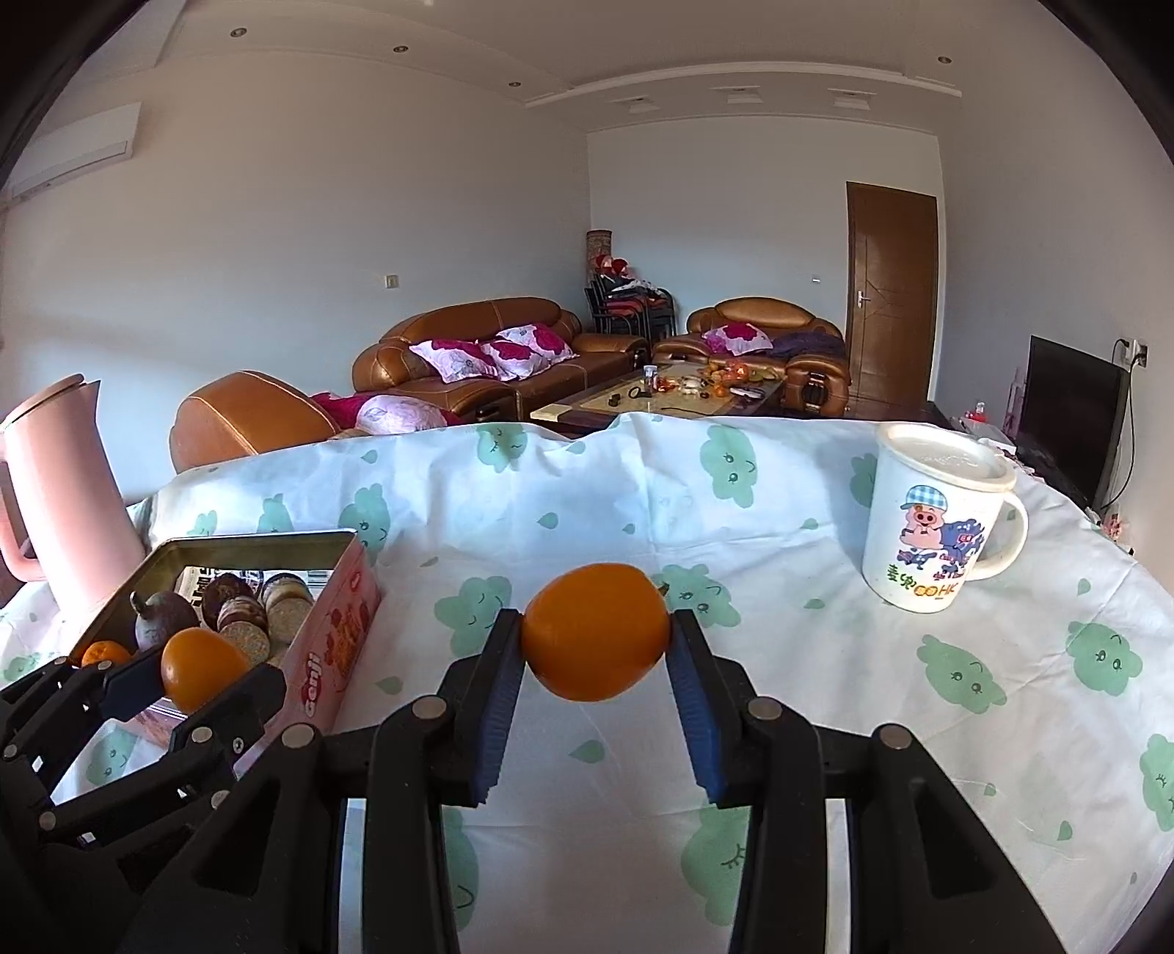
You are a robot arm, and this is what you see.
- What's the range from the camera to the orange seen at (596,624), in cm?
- Approx. 10.9 cm
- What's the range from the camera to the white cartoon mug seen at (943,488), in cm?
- Approx. 18.3 cm
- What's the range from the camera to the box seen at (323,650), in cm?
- Approx. 18.2 cm
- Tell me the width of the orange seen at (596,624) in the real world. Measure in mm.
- Approx. 38 mm
